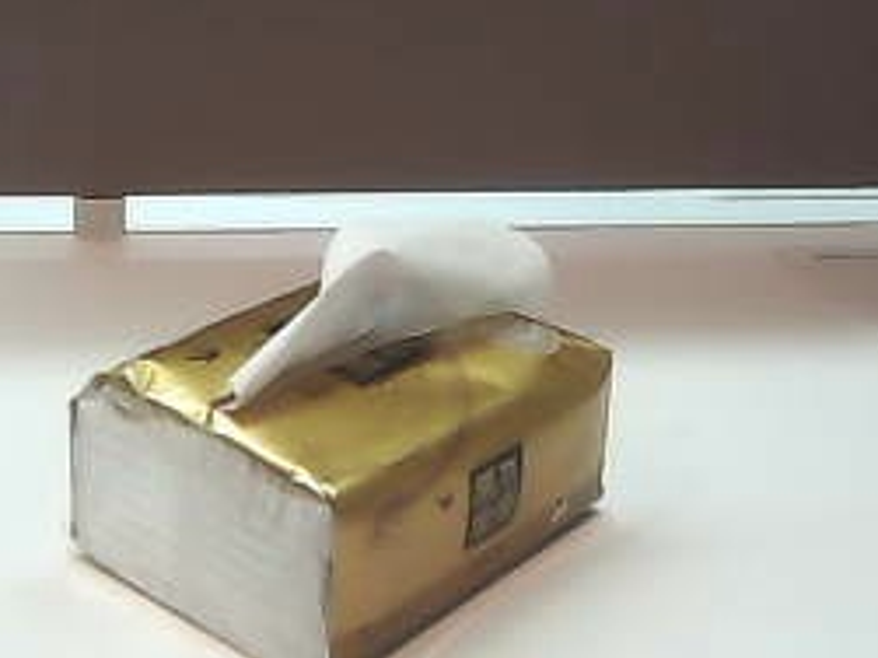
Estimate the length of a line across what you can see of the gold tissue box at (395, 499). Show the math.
Physical size ≈ 15.0 cm
Endpoints: (75, 455), (570, 524)
Apparent size = √((570 - 75)² + (524 - 455)²) = 500 px
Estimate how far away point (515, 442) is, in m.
0.447
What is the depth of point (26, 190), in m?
0.685
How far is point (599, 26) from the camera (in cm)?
69.3
